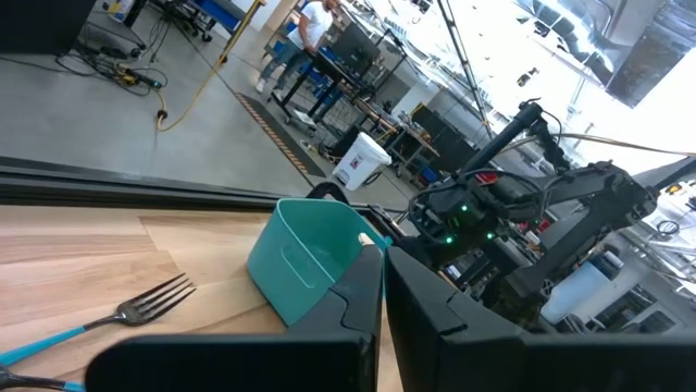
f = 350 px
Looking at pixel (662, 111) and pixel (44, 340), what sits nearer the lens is pixel (44, 340).
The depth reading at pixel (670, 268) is 3.58 m.
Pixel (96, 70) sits 2.36 m from the camera.
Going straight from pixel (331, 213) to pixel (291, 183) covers 2.79 m.
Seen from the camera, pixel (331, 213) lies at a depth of 0.47 m.
